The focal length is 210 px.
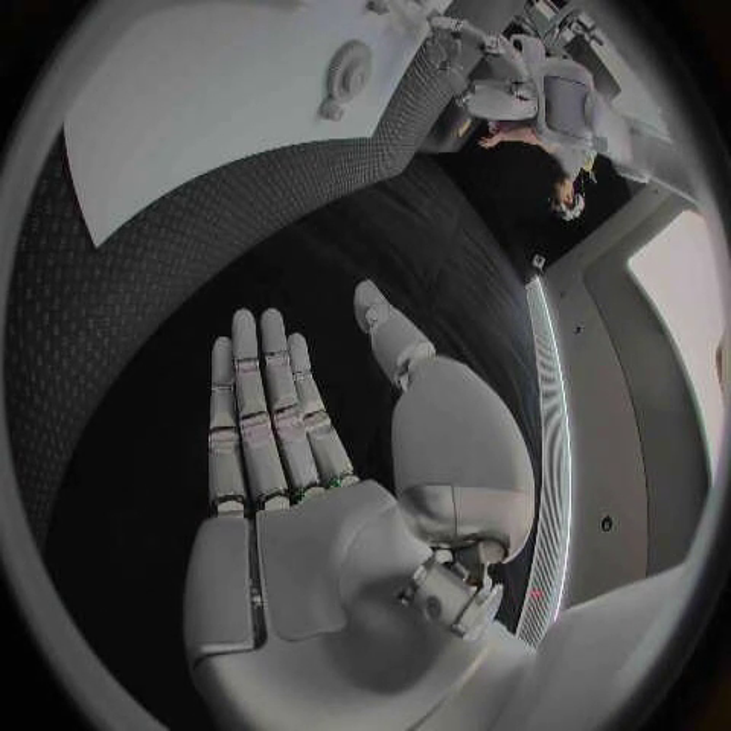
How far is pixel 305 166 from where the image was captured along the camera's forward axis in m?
0.22

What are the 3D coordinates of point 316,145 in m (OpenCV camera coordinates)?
(-0.055, -0.224, 0.202)

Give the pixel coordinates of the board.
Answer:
(230, 92)

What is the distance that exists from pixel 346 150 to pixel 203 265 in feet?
0.85

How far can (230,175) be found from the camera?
136 mm

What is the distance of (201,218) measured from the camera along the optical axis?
0.14 m

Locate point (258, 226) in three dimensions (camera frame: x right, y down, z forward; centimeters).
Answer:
(-13.2, -14.5, 22.6)

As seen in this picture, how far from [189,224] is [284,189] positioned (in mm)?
133

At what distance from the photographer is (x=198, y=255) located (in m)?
0.16

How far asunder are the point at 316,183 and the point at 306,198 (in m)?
0.03

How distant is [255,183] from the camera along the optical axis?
6.69 inches

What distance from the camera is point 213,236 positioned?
0.551 feet

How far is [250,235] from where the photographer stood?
0.23m

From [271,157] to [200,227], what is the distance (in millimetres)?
94

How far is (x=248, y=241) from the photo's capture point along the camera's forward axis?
23.0cm
